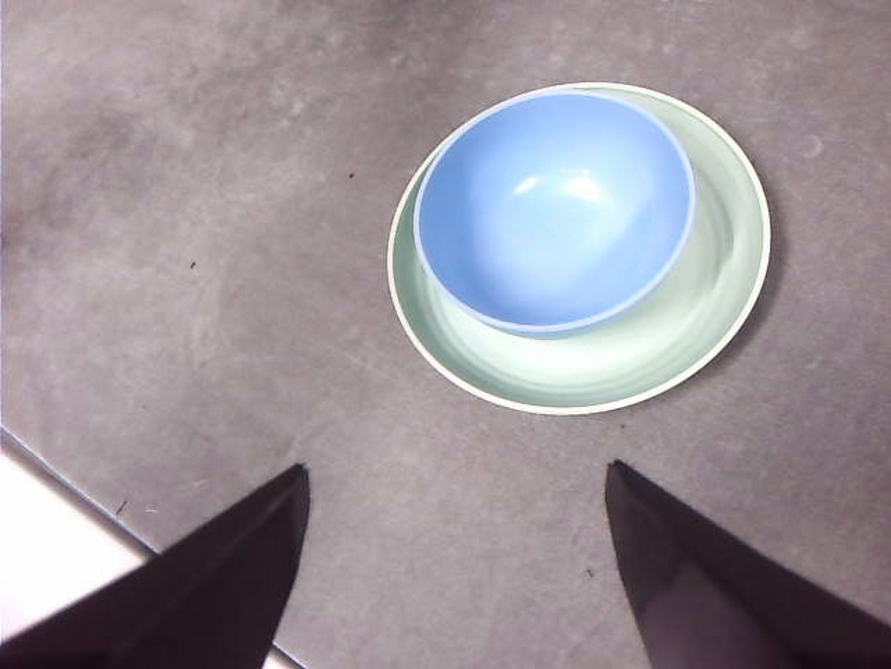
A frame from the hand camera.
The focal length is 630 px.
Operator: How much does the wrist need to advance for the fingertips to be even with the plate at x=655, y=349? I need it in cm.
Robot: 19.3 cm.
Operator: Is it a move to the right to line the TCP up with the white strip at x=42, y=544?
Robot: Nope.
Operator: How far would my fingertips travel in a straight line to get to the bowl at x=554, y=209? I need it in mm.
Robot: 275 mm.
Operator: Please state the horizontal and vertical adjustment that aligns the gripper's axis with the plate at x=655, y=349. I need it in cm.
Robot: Right: 10.1 cm, down: 5.3 cm.
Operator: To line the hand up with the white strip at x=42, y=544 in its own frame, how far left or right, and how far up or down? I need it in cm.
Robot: Left: 24.2 cm, down: 17.6 cm.
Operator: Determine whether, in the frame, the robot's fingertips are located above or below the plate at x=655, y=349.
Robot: Below.
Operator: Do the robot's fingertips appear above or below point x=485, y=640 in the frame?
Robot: Above.
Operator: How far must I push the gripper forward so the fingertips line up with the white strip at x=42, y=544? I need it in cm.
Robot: 19.4 cm.
